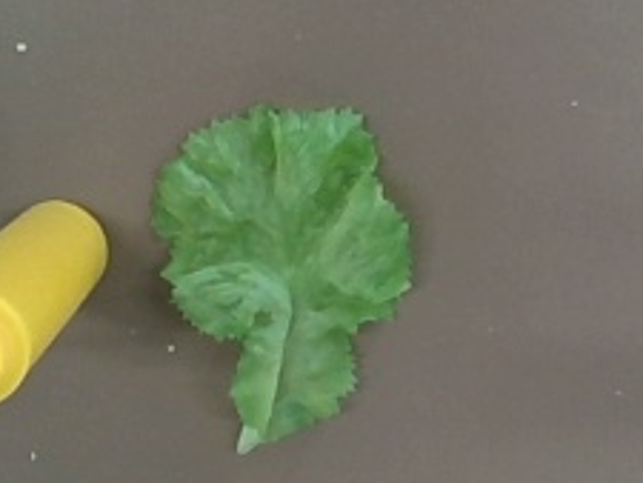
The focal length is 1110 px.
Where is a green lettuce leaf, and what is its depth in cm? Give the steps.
Location: (278, 224)
Edges: (233, 118), (344, 397)
Size in pixels = √((344 - 233)² + (397 - 118)²) = 300 px
Physical size ≈ 14.4 cm
Distance from the camera = focal length × physical size / size in pixels = 1110 × 14.4 / 300 = 53.3 cm
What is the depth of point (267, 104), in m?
0.51
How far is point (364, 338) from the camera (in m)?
0.54
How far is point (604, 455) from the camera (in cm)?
54.9
